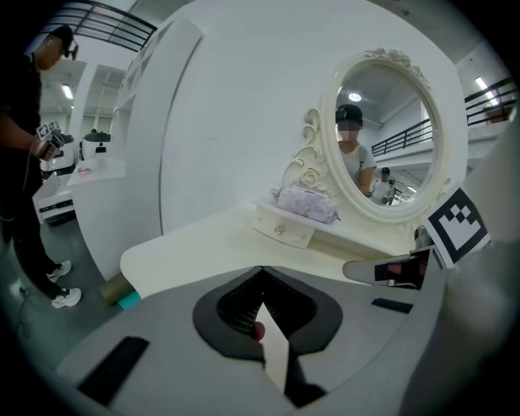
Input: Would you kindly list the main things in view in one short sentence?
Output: There is a white vanity with an oval mirror, a small drawer, a purplish patterned package, a black-and-white marker, and a person standing at the left.
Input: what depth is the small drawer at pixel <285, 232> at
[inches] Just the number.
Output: 12.5
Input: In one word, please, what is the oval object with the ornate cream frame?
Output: Mirror
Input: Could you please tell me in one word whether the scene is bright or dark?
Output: Bright
